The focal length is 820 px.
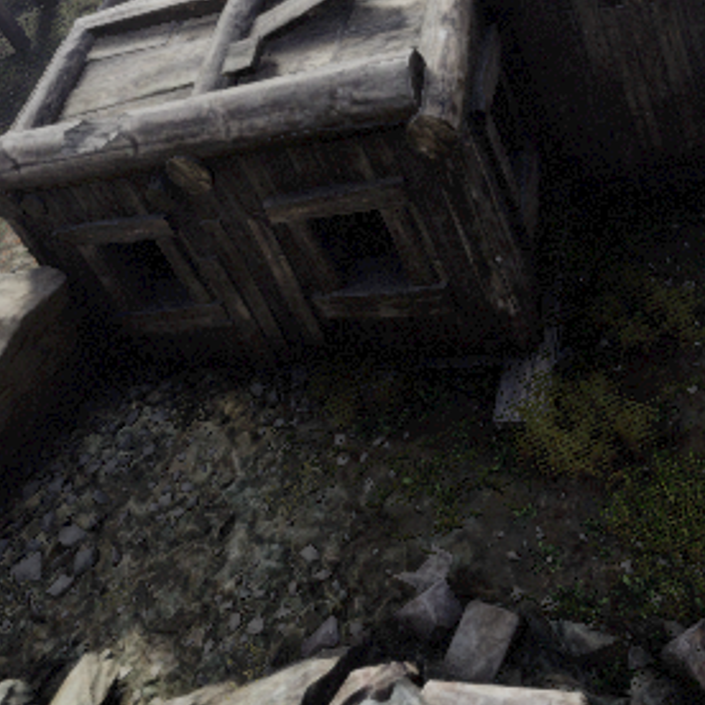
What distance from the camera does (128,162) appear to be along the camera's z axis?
7039mm

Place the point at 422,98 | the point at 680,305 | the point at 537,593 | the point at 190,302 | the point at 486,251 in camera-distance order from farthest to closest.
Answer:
the point at 190,302 → the point at 680,305 → the point at 486,251 → the point at 537,593 → the point at 422,98

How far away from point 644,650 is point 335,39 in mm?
5303

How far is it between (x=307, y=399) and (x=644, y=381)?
309cm

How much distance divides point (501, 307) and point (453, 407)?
1.07 m

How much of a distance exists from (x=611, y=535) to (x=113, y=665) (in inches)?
155

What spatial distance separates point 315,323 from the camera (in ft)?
26.1

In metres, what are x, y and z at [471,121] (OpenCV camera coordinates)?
(0.99, -1.94, 6.53)

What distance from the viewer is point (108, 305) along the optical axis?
29.0ft

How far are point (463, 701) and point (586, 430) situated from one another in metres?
2.33

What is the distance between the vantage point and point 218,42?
7.42 metres

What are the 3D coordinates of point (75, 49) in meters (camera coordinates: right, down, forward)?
(-3.03, -3.33, 8.65)

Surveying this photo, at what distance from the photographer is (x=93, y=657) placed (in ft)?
23.7

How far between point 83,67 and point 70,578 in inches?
198

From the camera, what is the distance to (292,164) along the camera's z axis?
6.68m

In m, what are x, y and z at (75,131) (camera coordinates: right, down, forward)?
(-2.50, -2.03, 7.32)

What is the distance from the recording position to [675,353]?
23.3ft

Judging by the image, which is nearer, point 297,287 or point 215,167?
point 215,167

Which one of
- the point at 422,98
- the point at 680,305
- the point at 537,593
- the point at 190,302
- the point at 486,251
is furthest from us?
the point at 190,302

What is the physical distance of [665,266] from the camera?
25.7ft

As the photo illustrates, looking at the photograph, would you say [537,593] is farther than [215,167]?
No

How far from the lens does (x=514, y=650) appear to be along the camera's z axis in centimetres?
597
